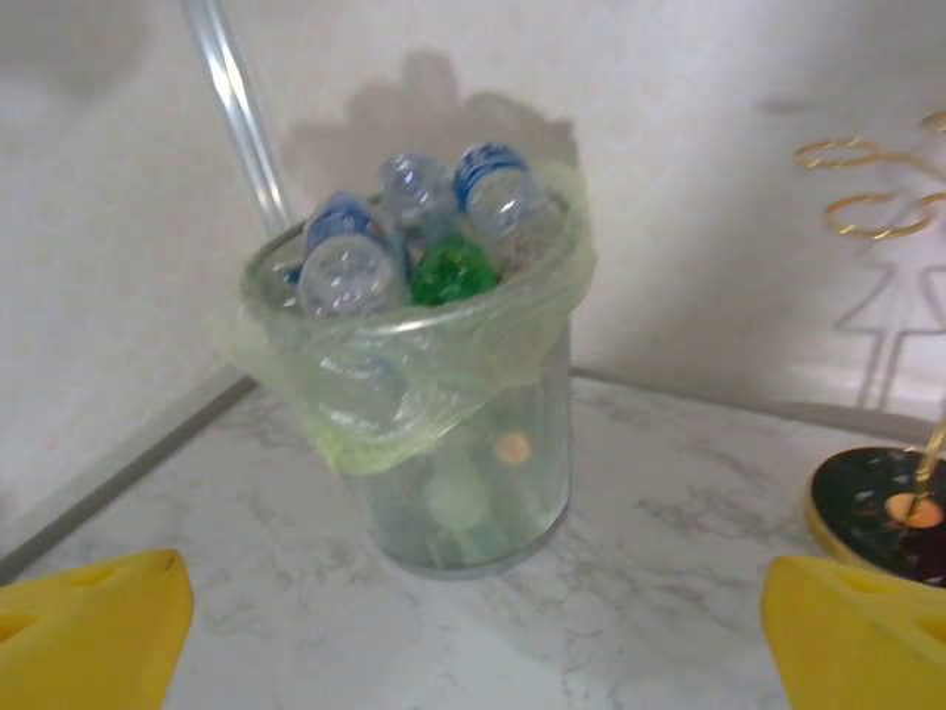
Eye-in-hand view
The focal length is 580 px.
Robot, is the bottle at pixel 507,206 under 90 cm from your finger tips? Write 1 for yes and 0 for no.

1

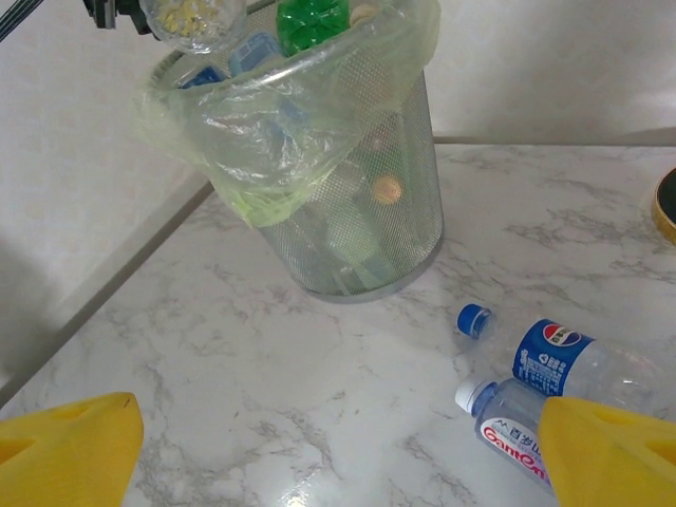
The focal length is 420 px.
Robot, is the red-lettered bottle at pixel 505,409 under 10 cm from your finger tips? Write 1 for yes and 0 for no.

0

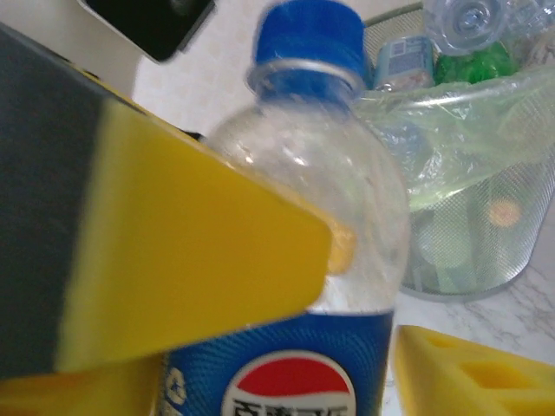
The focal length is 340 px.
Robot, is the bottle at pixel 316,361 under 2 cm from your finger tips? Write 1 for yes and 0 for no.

0

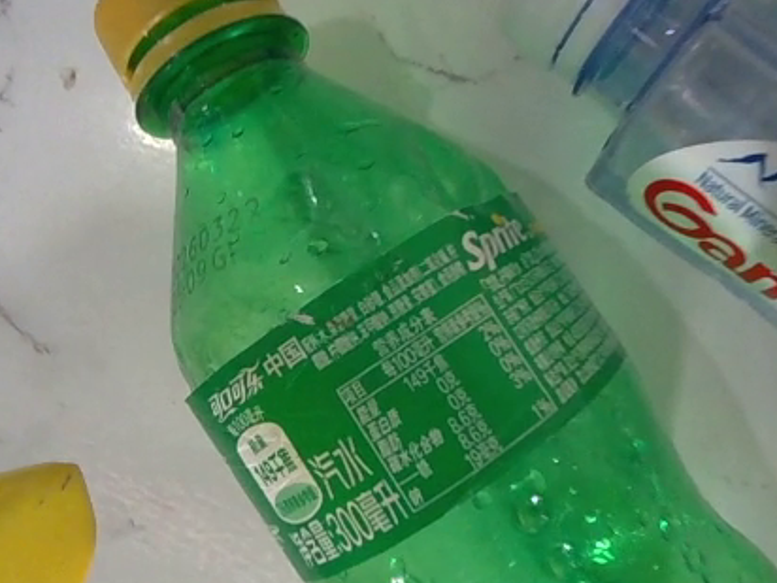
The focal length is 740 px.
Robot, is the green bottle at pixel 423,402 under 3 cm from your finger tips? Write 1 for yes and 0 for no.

1

